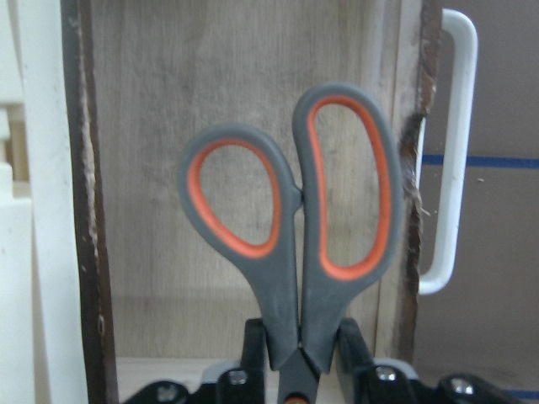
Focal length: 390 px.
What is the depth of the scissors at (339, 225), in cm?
14.0
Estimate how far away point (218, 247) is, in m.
0.141
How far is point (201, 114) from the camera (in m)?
0.255
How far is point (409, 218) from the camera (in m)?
0.205
